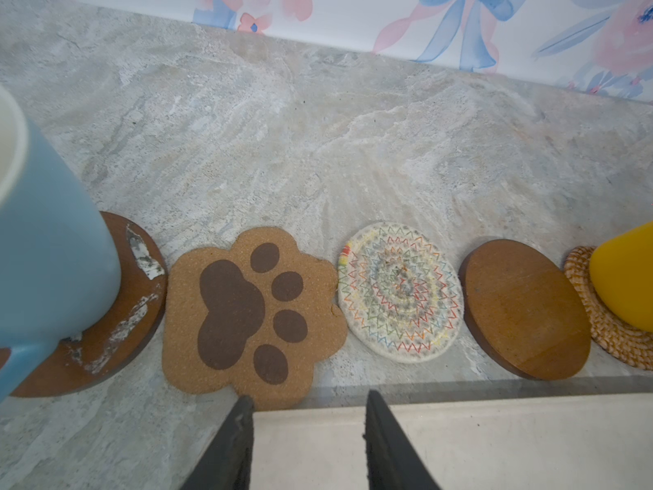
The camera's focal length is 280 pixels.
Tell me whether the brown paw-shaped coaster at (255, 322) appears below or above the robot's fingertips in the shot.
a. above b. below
a

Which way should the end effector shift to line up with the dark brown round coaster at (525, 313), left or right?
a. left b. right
b

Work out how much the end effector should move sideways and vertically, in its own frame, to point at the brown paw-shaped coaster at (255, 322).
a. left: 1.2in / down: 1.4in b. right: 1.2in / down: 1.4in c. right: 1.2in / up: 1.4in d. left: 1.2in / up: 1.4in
a

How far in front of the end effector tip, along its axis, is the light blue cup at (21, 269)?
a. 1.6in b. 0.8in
b

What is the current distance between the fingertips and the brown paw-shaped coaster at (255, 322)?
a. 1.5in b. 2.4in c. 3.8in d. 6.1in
c

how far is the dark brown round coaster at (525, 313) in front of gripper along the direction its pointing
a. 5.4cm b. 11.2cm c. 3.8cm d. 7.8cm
b

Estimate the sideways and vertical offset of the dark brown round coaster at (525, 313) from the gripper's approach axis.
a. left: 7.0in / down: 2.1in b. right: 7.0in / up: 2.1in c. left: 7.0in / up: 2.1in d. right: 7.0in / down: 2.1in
d

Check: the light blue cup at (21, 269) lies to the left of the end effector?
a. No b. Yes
b

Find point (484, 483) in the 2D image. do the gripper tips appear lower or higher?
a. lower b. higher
b

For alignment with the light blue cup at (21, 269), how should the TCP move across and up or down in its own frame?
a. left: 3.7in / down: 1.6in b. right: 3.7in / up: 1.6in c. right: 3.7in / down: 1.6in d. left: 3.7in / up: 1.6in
d

